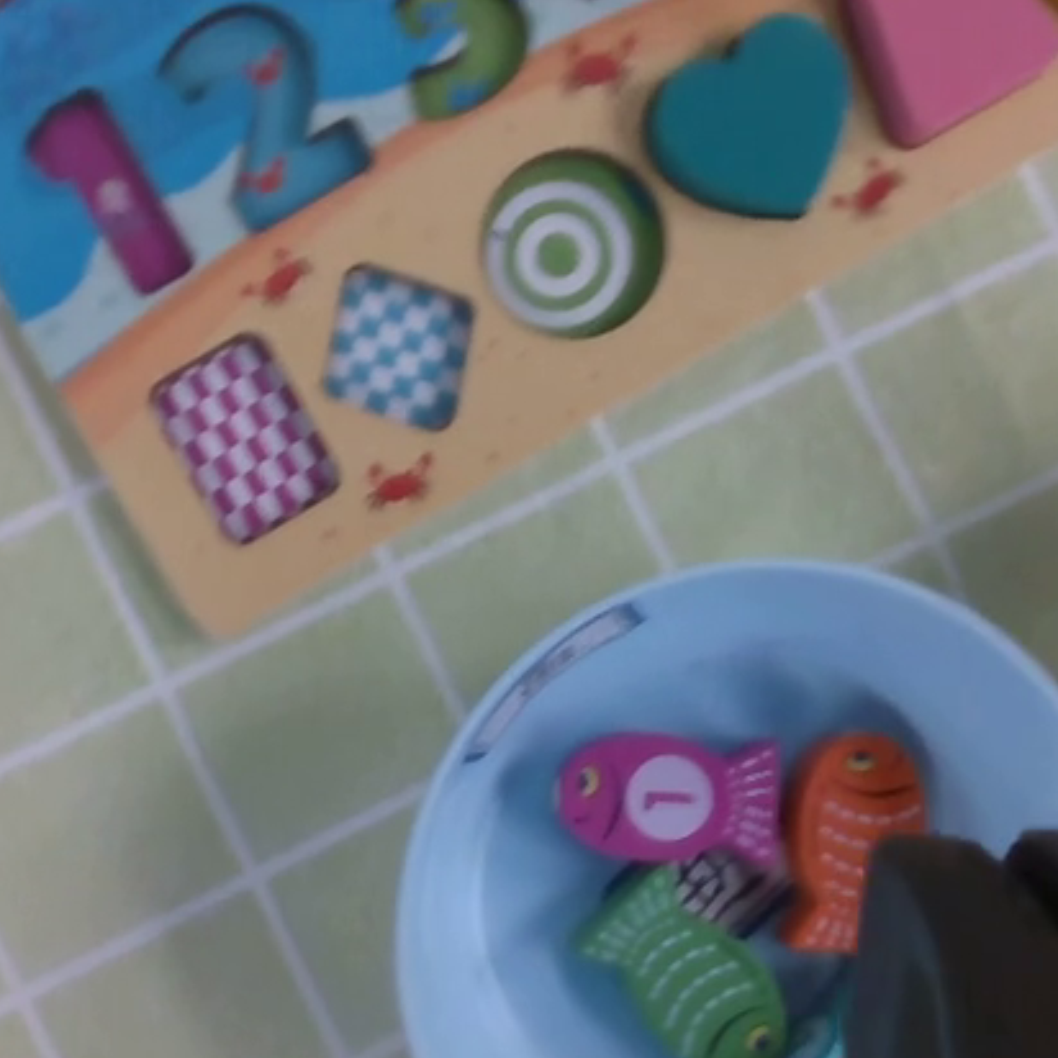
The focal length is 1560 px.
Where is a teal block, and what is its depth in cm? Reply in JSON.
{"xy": [745, 127], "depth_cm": 28.8}
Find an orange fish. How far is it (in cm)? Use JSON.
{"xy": [858, 794], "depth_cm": 28.0}
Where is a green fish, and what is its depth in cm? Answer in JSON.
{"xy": [704, 989], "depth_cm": 27.6}
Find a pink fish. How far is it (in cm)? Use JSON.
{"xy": [648, 797], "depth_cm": 27.8}
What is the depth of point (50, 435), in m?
0.29
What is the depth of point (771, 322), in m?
0.30
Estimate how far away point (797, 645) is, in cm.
28.1
